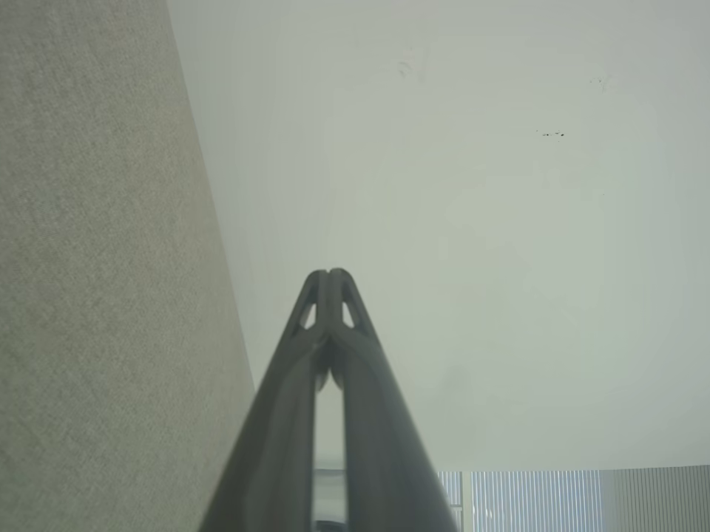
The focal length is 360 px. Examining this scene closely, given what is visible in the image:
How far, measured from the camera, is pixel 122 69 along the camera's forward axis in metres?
0.217

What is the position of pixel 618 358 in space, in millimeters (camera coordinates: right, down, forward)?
(665, 235, 931)

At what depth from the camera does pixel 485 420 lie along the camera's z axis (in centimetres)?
105.5

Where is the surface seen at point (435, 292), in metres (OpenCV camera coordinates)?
(0.170, 0.057, 0.791)

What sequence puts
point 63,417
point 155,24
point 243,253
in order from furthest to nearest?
point 243,253 → point 155,24 → point 63,417

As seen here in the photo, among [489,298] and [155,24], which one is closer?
[155,24]

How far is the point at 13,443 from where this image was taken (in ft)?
0.484

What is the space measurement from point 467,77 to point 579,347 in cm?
71.9

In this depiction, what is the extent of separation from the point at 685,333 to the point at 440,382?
59.7cm

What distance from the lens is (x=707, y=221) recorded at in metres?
0.681

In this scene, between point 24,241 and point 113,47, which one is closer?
point 24,241

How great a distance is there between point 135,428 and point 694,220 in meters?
0.923

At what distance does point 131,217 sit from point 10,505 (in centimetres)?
16.0

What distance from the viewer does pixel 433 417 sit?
1091 millimetres

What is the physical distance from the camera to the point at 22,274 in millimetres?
149

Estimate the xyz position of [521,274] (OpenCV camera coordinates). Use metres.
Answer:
(0.342, 0.017, 0.764)

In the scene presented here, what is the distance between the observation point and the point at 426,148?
596 millimetres

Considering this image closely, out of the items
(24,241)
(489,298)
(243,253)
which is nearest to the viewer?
(24,241)

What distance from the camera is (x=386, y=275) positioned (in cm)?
75.7

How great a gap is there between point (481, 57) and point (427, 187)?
212 mm

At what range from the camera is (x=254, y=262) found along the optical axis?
72.1 centimetres

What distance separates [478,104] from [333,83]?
22.3 cm

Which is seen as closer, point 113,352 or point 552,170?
point 113,352
